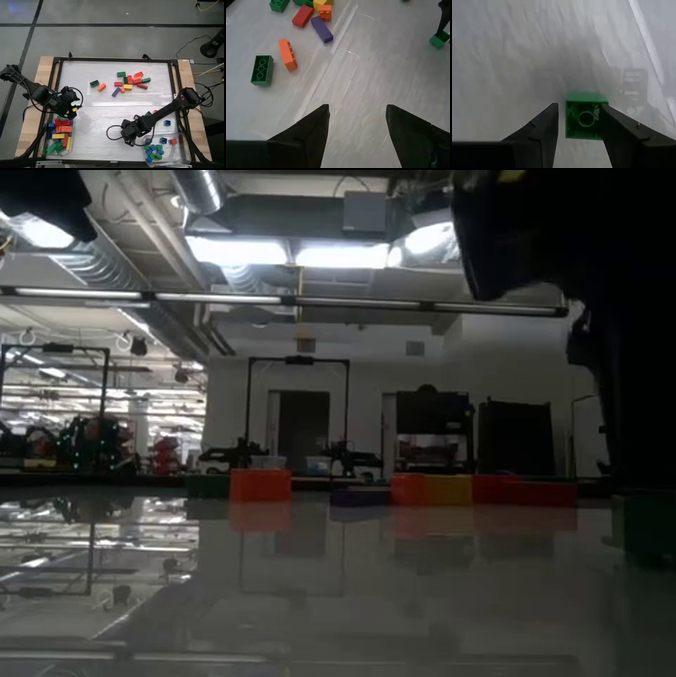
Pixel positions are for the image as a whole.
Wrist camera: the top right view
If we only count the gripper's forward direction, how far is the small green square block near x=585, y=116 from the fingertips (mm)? 6 mm.
